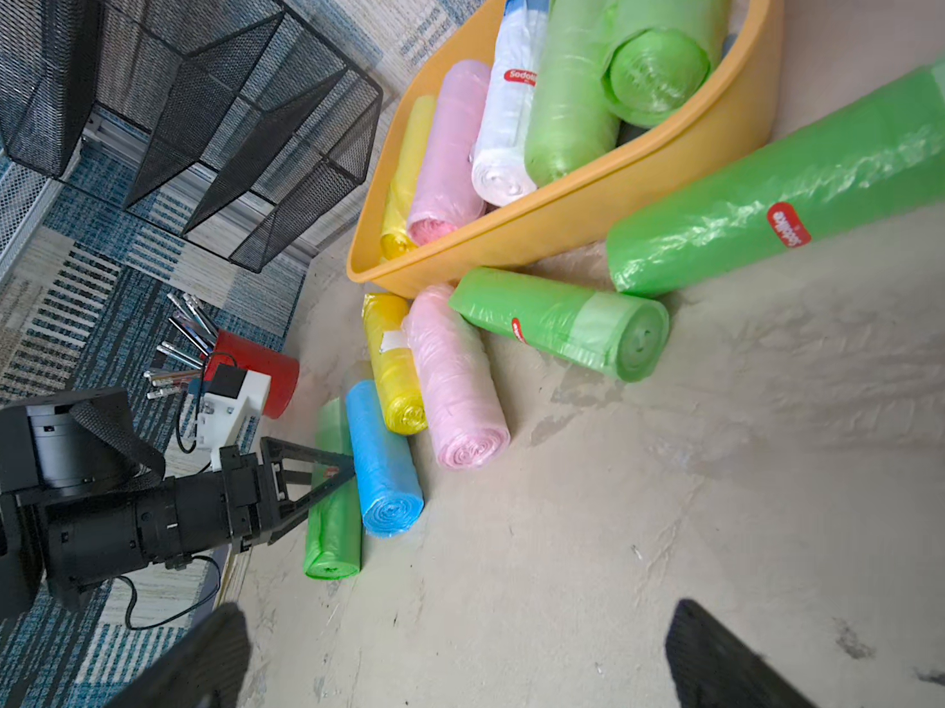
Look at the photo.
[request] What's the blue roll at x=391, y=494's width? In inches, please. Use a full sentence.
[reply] To grasp the blue roll at x=391, y=494, the gripper must open about 1.8 in.
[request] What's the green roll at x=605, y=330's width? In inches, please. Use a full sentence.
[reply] To grasp the green roll at x=605, y=330, the gripper must open about 1.5 in.
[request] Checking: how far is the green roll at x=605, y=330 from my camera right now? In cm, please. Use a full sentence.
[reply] The z-distance from the camera to the green roll at x=605, y=330 is 21.8 cm.
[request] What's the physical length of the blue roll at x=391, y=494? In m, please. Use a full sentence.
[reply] Tip to tip, the blue roll at x=391, y=494 measures about 0.128 m.
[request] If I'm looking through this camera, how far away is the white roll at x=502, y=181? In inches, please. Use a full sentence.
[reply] From the viewpoint of this photo, the white roll at x=502, y=181 is 11.0 in away.
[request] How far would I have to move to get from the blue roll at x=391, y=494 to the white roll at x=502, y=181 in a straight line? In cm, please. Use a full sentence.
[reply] The estimated distance from the white roll at x=502, y=181 to the blue roll at x=391, y=494 is 21.7 cm.
